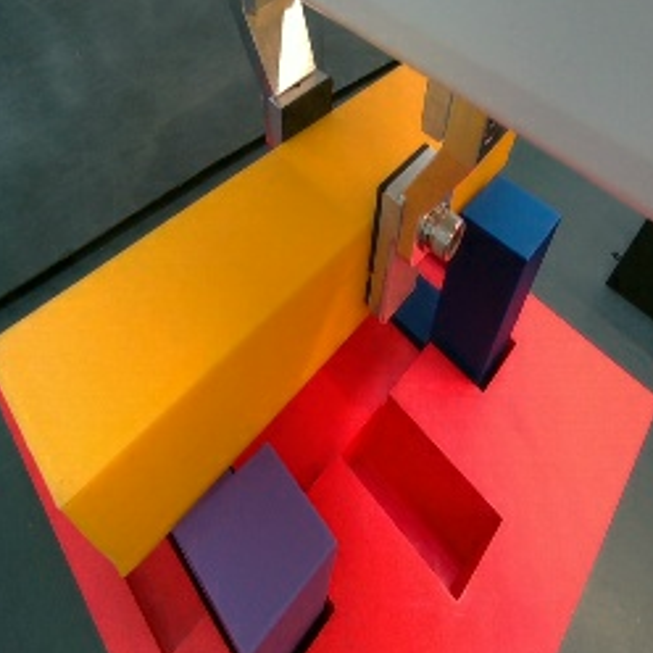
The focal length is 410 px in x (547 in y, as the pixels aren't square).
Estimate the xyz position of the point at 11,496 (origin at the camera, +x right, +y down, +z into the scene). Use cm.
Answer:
(-16.4, 6.6, 20.8)

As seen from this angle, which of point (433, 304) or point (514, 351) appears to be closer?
point (514, 351)

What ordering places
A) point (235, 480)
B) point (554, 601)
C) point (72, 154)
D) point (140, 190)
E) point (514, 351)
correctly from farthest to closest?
1. point (140, 190)
2. point (72, 154)
3. point (514, 351)
4. point (554, 601)
5. point (235, 480)

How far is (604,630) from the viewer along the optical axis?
0.200 m

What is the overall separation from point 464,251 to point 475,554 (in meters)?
0.101

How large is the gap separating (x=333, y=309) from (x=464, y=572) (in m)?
0.124

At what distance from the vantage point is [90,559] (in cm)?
14.6

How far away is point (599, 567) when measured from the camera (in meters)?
0.215

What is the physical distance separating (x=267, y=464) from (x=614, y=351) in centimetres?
27.7

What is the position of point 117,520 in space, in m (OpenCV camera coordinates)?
(-0.044, 0.030, 0.084)

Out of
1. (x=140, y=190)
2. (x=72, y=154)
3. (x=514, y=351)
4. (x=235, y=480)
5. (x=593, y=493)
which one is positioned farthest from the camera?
(x=140, y=190)

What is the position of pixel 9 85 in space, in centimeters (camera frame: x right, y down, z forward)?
(-20.8, -11.9, 26.4)

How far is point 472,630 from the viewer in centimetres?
14.8

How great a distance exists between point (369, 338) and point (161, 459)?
0.147 meters

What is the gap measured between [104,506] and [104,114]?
28.6 cm

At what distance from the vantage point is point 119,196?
0.304 metres

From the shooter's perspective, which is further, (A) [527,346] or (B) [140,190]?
(B) [140,190]

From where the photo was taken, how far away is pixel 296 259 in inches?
4.12

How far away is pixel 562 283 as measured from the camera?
12.45 inches

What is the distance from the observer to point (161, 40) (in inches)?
12.47

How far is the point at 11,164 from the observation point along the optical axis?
0.266 meters

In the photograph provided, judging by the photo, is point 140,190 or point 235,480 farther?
point 140,190

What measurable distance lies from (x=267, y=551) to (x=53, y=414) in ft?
0.178
